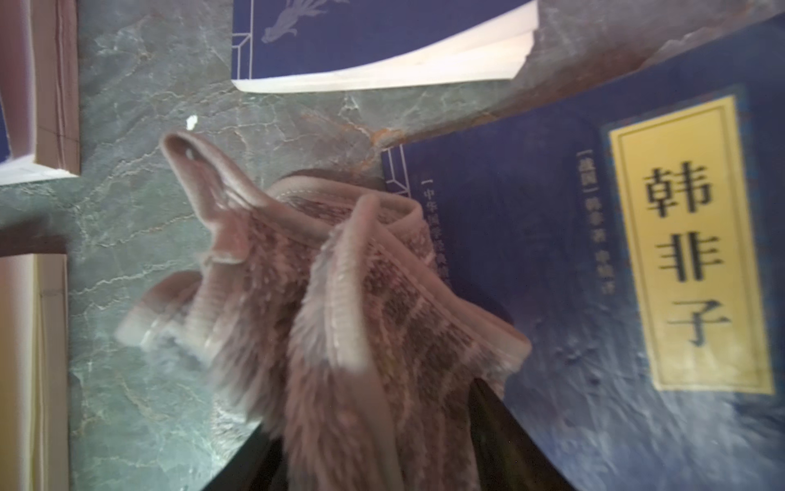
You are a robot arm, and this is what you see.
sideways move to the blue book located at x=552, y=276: Right by 2.5 inches
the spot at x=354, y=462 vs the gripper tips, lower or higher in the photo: Lower
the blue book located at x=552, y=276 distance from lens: 4.2 inches
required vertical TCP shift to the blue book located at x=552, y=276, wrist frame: Up by 1.1 inches
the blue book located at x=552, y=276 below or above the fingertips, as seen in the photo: Above
